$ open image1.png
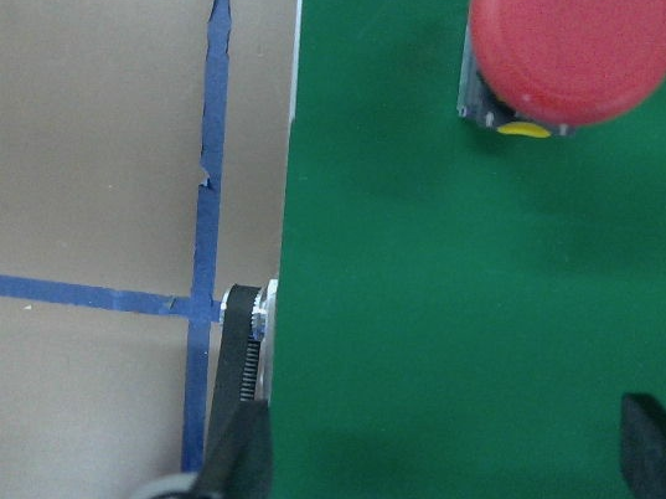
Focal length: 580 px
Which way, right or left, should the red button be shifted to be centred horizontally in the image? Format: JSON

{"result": "left"}

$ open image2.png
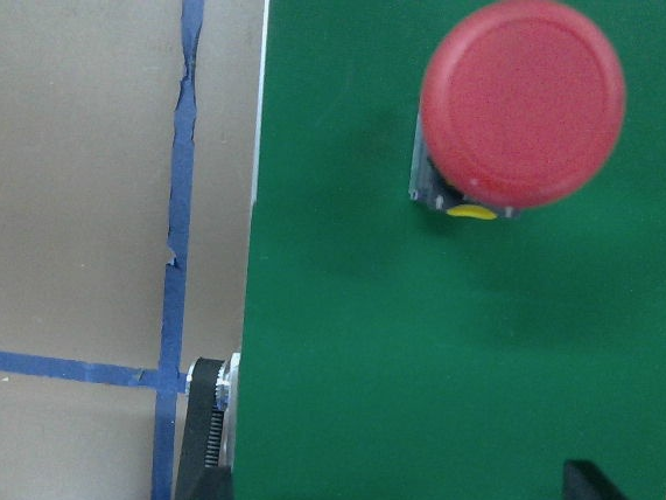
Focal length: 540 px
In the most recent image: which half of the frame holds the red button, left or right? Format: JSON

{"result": "right"}

